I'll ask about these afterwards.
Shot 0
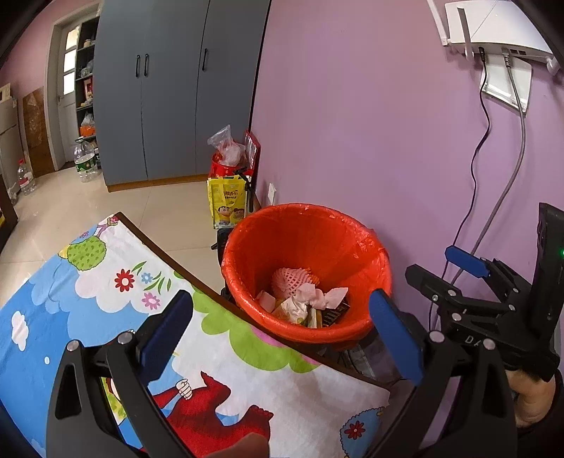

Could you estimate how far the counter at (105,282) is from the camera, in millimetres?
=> I'd say 248 mm.
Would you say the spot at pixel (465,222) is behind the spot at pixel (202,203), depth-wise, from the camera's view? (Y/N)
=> N
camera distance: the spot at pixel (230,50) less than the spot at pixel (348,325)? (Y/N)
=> N
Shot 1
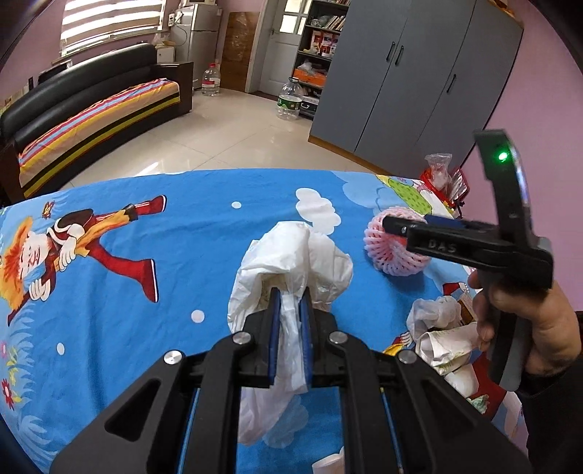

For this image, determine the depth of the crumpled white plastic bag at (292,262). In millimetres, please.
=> It's 111 mm away.
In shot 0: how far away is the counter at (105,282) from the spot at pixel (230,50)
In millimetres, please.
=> ~1497 mm
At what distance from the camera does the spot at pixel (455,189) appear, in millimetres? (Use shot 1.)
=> Estimated at 1217 mm.
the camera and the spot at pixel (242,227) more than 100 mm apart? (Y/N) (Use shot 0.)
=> Y
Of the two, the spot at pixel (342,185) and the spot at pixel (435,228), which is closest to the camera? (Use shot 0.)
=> Should be the spot at pixel (435,228).
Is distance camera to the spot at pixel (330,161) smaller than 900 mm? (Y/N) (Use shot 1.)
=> N
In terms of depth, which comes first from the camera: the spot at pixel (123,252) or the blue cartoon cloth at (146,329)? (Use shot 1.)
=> The blue cartoon cloth at (146,329) is closer to the camera.
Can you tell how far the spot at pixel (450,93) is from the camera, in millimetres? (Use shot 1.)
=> I'd say 982 mm.
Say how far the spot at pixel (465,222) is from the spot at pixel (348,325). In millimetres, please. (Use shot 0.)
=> ~236 mm
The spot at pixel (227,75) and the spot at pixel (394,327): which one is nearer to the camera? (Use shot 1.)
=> Going with the spot at pixel (394,327).
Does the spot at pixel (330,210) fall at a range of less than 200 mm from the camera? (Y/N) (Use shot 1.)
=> N
